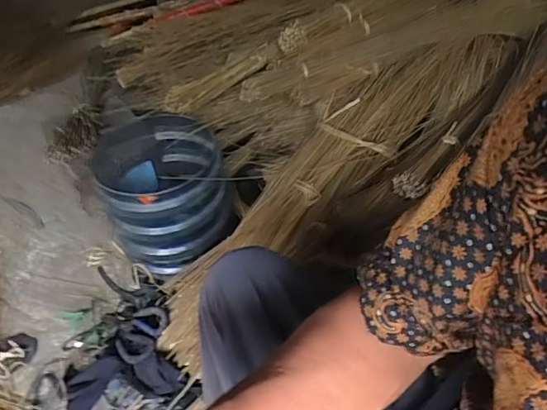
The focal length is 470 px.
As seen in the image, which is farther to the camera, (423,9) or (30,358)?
(423,9)

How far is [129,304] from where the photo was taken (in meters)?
1.022

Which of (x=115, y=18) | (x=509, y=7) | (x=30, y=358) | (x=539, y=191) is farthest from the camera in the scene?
(x=115, y=18)

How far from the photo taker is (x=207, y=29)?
41.93 inches

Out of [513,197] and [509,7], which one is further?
[509,7]

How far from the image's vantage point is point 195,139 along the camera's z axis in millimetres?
1045

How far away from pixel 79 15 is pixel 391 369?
7.440 ft

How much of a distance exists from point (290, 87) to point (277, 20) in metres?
0.207

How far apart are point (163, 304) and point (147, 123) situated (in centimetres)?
38.6

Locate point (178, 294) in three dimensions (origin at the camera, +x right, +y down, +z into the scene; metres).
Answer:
(-0.189, 0.180, 0.946)

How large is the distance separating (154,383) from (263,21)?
830 millimetres

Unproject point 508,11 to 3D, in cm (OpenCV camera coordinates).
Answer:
(53.3, -43.8, 107.2)

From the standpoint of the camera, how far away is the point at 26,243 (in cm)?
117.9

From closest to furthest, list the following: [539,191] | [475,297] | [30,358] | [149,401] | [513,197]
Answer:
[539,191] → [513,197] → [475,297] → [149,401] → [30,358]

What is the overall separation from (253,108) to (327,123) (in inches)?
6.58

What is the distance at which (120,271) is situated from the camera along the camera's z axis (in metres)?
1.090

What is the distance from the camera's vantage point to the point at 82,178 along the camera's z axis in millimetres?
1131

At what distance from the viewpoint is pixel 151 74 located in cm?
114.6

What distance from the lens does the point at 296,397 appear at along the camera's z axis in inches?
13.68

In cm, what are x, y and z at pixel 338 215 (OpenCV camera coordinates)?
(12.1, 1.9, 87.8)

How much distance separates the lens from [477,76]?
1037 mm

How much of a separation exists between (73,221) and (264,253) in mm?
810

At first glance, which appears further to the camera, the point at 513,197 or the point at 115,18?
the point at 115,18
